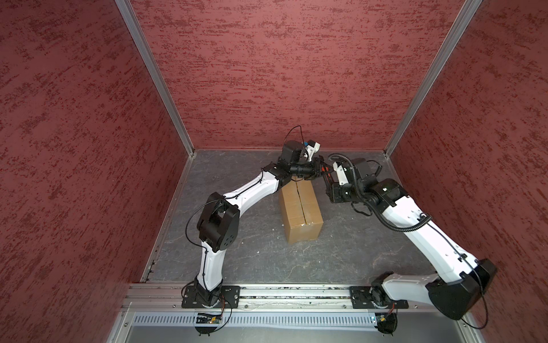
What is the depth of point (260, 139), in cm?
120.6
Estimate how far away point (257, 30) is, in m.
0.776
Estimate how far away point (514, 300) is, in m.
0.596
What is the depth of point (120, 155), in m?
0.719
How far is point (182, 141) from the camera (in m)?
1.180
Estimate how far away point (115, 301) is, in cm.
70.9
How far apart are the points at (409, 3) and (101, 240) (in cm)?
128.9
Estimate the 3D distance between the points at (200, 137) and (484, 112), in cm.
124.8
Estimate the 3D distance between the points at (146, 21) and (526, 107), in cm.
124.6
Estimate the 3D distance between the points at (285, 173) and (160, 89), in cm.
73.5
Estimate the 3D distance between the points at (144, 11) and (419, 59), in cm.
108.5
